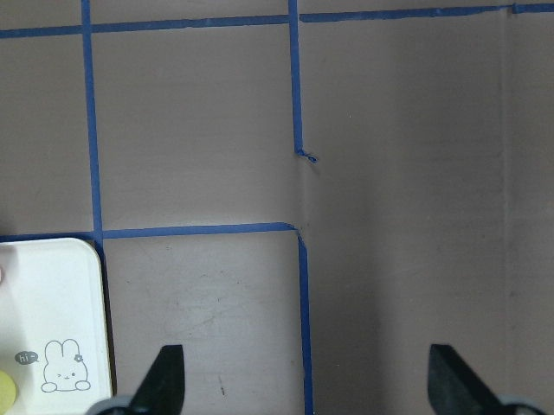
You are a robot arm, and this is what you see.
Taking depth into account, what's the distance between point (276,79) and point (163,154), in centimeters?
The straight-line distance between point (276,79) and point (163,154) is 15.9 cm.
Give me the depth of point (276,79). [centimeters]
The range from the camera to point (276,79) is 46.6 cm.
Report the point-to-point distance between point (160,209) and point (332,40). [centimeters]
Point (332,40) lies at a distance from point (160,209) of about 28.1 cm.
